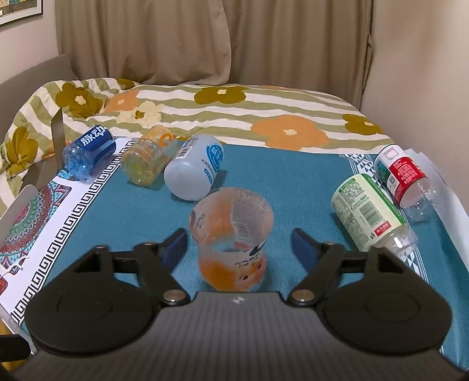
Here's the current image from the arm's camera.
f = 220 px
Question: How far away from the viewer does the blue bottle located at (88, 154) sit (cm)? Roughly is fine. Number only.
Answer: 28

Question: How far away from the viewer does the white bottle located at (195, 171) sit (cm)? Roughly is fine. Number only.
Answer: 24

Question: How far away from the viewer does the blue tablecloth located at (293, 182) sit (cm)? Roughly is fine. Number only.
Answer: 31

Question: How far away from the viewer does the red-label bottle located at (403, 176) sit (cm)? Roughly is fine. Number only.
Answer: 25

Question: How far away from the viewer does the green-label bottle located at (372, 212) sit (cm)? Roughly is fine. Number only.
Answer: 19

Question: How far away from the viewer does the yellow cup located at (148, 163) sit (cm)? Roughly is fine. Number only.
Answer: 27

